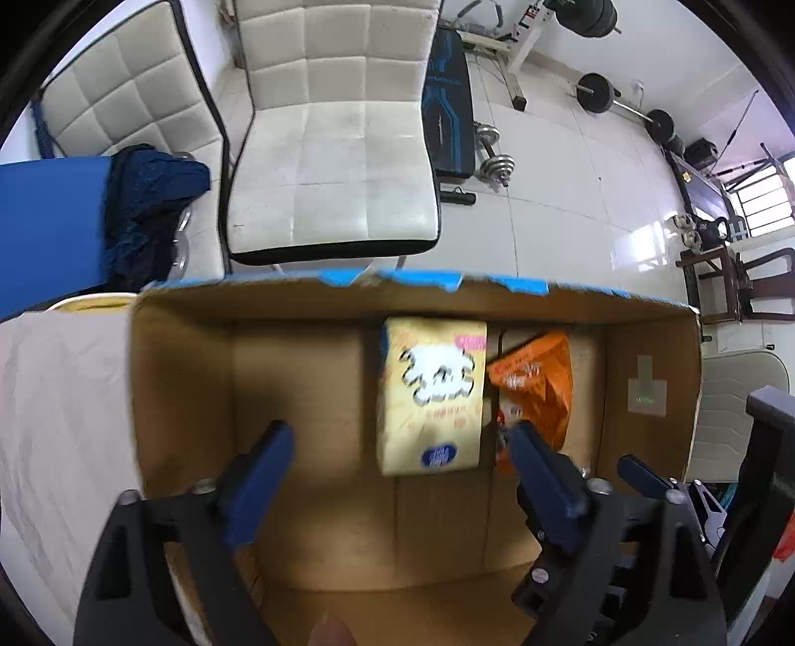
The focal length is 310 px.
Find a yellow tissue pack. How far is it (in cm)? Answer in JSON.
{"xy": [432, 362], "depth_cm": 17.3}
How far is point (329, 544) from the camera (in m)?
0.202
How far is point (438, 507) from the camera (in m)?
0.218
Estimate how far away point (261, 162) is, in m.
0.522
